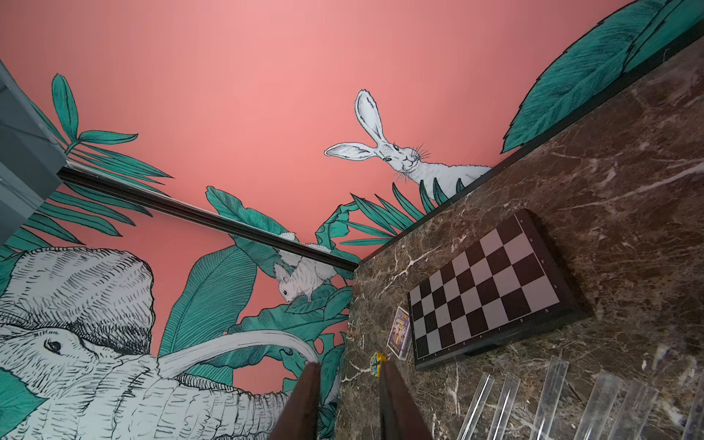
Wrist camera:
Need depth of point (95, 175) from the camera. 760 millimetres.
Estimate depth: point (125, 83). 481 millimetres.
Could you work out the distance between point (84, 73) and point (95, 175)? 408 millimetres.
